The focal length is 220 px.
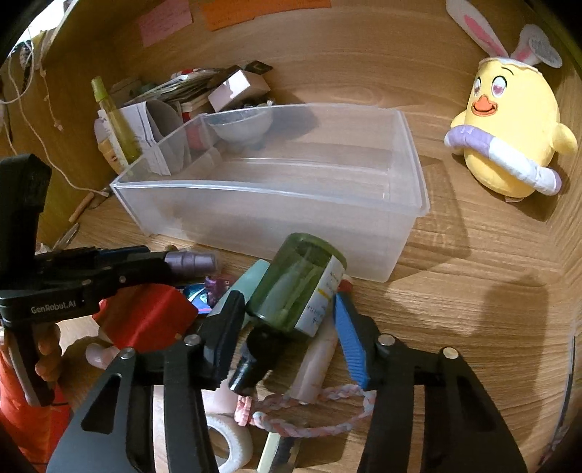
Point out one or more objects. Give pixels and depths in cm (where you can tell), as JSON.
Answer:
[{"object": "white tape roll", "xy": [232, 443]}, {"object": "braided pink cord", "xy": [308, 411]}, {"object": "green spray bottle", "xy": [294, 283], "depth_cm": 10.3}, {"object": "pale pink tube", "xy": [316, 364], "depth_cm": 10.4}]

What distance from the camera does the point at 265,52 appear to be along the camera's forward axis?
26.1cm

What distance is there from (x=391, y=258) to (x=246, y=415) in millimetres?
117

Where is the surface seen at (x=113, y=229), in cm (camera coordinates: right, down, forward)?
(-24.8, -1.8, 25.0)

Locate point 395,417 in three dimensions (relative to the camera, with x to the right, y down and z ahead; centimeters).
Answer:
(2.9, 4.7, 4.1)

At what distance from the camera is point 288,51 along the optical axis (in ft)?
0.83

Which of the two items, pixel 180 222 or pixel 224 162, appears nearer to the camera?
pixel 180 222

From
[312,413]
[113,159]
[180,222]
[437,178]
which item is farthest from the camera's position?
[113,159]

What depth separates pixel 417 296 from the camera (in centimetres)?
13.5

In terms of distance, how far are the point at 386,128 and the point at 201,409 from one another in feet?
0.84

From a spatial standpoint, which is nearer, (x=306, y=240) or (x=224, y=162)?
(x=306, y=240)

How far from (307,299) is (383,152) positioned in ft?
0.65

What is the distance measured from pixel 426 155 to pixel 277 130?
0.20 metres

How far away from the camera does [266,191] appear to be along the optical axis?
114mm

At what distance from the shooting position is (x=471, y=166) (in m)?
0.19

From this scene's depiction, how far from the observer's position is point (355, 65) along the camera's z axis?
0.24m

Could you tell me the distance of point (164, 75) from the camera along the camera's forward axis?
0.32m

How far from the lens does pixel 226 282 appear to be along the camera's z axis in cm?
16.0
